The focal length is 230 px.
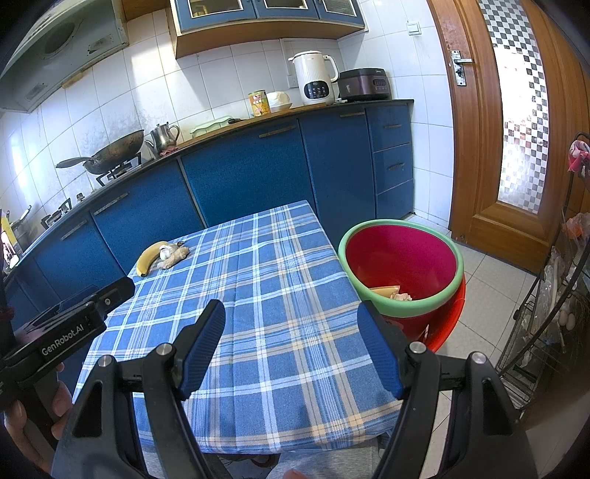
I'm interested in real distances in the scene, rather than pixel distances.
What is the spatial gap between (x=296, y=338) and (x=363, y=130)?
1004mm

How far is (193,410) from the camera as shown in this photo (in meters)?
0.204

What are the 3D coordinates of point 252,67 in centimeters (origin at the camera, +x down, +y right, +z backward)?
(-103.0, -23.9, -101.1)

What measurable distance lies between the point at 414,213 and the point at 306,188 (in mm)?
924

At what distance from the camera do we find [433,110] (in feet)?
2.999

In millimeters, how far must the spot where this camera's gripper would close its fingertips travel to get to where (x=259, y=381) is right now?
172

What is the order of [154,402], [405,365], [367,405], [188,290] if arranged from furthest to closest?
[188,290]
[367,405]
[405,365]
[154,402]

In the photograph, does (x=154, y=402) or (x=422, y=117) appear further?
(x=422, y=117)

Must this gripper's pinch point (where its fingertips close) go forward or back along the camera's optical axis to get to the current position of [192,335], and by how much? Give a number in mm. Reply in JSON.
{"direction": "back", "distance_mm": 49}

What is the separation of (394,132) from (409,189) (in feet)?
1.335

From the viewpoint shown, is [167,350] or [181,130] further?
[181,130]

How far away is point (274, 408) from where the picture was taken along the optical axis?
0.201 meters

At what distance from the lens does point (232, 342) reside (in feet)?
0.956

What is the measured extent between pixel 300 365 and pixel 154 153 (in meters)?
1.173

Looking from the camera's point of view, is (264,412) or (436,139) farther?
(436,139)

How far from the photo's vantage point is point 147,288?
1.467 ft

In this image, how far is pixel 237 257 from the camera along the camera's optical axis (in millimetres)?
470

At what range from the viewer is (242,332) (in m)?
0.302

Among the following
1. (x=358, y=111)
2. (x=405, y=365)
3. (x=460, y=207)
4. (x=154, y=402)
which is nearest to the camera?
(x=154, y=402)

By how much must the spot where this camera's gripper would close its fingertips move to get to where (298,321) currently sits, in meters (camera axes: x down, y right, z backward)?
(0.070, 0.005, -0.172)

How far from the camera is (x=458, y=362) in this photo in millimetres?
65

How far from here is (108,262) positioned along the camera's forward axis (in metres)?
0.630

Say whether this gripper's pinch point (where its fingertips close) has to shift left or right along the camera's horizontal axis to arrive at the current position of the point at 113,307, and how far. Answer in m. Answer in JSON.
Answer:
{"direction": "left", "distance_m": 0.141}

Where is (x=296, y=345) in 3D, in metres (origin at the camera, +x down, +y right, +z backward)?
(0.129, 0.003, -0.269)

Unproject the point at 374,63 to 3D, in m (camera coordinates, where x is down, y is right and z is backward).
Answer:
(-1.150, 0.515, -1.035)

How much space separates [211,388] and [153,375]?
231 mm

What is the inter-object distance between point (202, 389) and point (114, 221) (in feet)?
2.239
